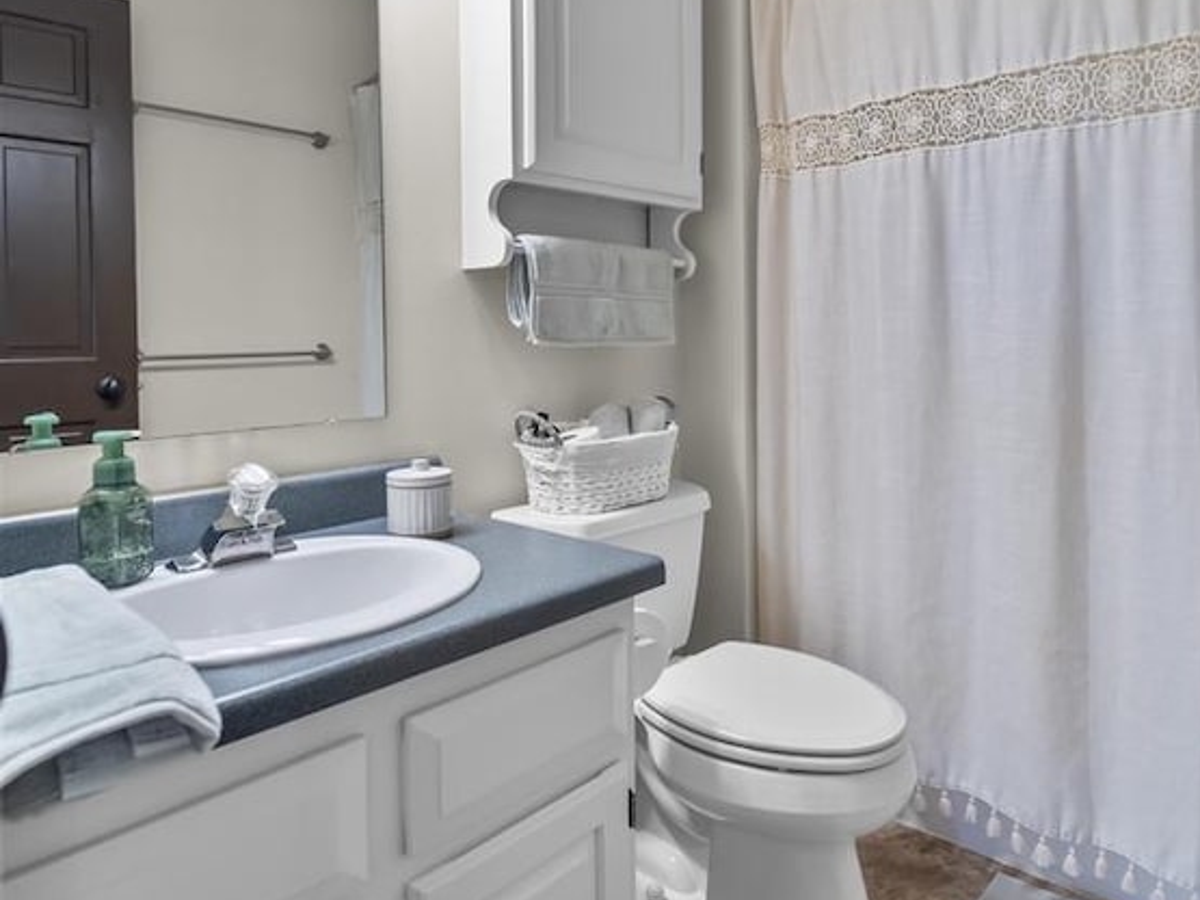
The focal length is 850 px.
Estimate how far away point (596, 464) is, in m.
1.568
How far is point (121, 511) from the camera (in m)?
0.994
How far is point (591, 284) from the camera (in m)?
1.603
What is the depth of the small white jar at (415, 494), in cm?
125.6
